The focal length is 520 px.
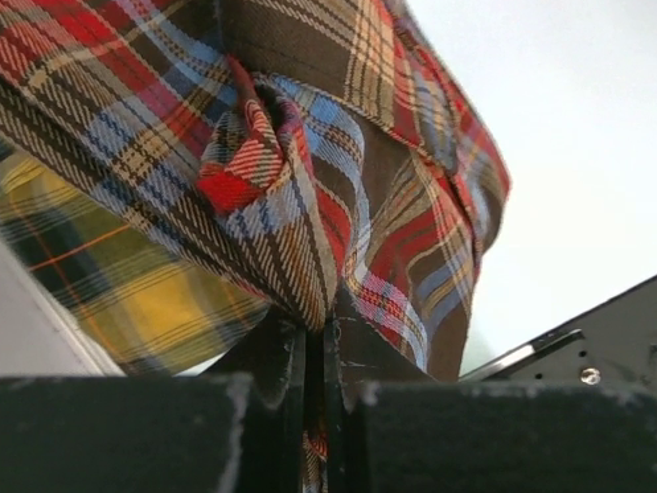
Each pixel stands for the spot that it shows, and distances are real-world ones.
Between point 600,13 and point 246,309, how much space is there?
33.5 centimetres

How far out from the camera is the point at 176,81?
12.1 centimetres

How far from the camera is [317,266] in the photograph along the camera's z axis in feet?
0.35

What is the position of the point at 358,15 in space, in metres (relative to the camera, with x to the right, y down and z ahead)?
(0.008, -0.066, 0.145)

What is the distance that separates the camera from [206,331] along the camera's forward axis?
1.298 feet

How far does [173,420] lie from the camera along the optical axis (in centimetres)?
3.4

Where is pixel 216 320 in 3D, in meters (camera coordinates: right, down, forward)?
(-0.085, 0.055, 0.393)

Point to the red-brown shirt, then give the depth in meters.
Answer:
(292,143), 0.106 meters

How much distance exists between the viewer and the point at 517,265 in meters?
0.42

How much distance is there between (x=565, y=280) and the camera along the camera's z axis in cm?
42.6

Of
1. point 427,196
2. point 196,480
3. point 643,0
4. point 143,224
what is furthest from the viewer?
point 643,0

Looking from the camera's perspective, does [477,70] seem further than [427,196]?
Yes

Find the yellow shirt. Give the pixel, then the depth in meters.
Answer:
(120, 298), 0.385 meters

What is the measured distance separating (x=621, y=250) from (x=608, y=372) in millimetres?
106

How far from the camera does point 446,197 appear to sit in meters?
0.20

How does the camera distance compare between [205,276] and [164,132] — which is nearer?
[164,132]

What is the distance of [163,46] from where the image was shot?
124mm

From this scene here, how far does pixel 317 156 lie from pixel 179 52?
0.143ft

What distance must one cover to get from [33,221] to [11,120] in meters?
0.30
